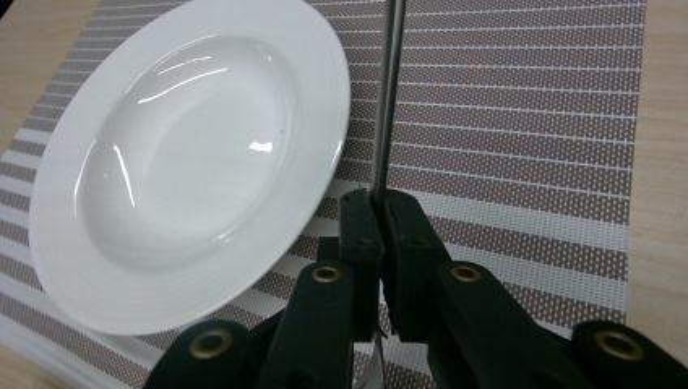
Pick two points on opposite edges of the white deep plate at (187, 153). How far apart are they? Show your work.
Actual size: about 20.2 cm
Edges: (52, 299), (328, 23)
Size in pixels = sqrt((328 - 52)^2 + (299 - 23)^2) = 390 px
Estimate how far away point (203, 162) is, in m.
0.22
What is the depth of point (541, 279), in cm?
14.3
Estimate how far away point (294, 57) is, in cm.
19.4
